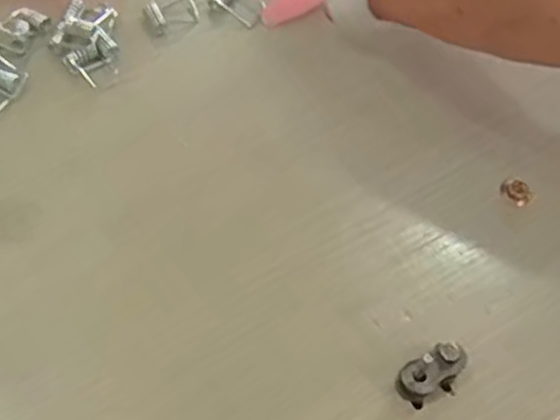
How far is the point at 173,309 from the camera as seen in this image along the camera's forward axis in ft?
0.87

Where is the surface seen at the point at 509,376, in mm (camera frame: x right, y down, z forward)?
(78, 57, 265)

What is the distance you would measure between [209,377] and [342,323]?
0.05m

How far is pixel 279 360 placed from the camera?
26.1cm

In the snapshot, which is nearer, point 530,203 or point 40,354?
point 40,354

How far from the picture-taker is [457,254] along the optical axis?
0.940 ft

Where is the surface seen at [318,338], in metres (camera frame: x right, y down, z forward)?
(0.013, 0.046, 0.265)

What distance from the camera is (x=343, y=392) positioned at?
257 millimetres

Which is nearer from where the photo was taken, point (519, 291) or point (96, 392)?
point (96, 392)

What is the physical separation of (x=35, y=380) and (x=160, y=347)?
0.04 meters

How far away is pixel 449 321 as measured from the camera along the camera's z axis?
27.3 centimetres

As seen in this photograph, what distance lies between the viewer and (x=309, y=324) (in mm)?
268

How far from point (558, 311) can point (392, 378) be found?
0.07 metres

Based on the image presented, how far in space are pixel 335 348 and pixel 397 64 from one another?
0.13 m

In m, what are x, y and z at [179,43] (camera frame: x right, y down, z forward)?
(-0.044, -0.072, 0.321)

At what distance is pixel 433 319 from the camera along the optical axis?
0.27m

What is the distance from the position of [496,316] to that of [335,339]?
0.06 metres

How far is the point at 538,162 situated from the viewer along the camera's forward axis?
0.31 meters

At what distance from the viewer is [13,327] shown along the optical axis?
0.26 metres

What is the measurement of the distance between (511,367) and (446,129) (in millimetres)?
101

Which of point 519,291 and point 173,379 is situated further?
point 519,291
